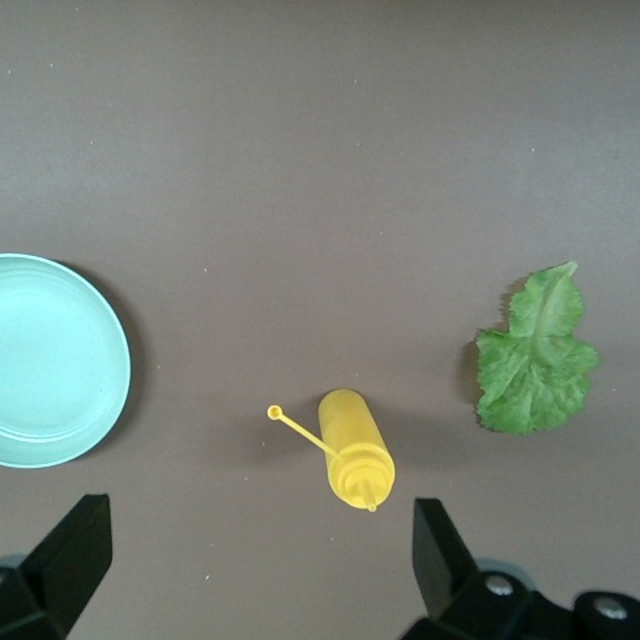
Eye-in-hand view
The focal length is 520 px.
> Taking the point where the gripper's fingers meet when closed as the origin, give the x, y, z location of the leaf in cm along the camera axes, x right, y down, z forward.
(23.1, -1.7, 31.8)
